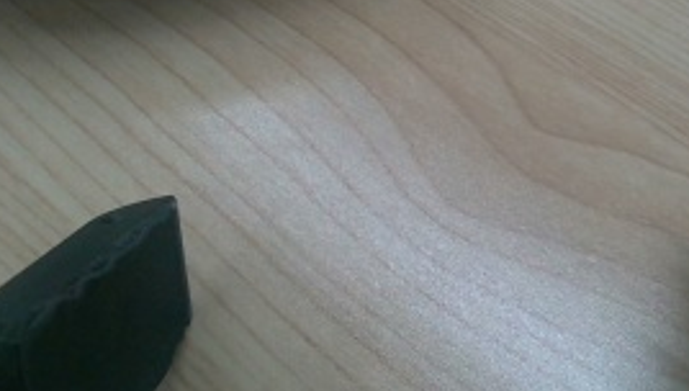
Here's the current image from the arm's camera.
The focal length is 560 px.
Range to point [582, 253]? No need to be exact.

10 cm.

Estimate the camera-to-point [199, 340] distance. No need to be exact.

10 cm.

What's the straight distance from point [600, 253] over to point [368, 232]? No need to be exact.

4 cm.

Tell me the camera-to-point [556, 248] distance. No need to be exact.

10 cm.

